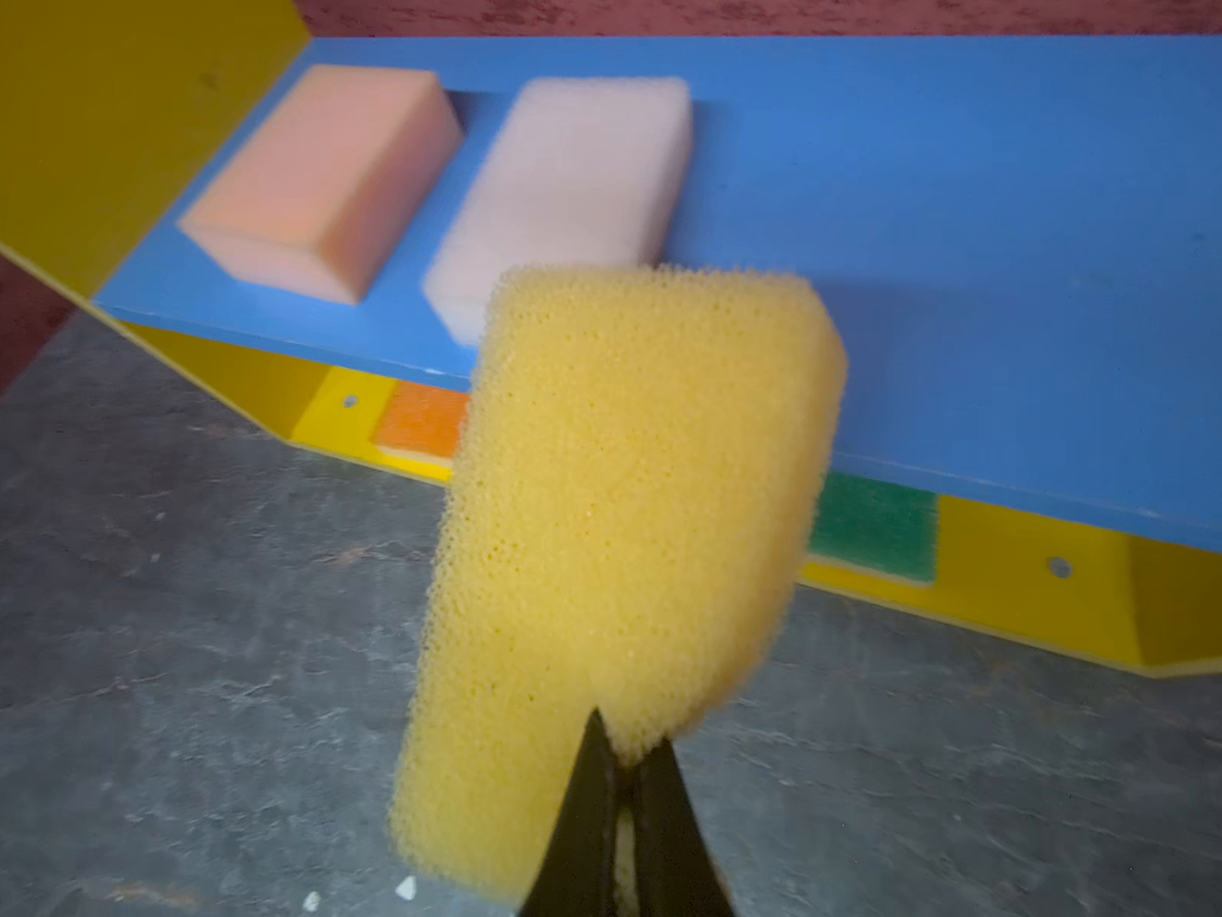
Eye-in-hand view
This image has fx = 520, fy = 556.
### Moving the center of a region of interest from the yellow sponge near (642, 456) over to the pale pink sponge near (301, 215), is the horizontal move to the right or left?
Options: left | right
left

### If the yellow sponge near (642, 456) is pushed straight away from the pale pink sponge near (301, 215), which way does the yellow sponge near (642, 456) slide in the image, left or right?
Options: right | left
right

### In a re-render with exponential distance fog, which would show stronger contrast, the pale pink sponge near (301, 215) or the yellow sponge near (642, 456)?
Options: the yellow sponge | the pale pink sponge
the yellow sponge

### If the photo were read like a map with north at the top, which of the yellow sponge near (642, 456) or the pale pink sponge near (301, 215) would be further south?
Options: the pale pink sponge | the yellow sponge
the yellow sponge

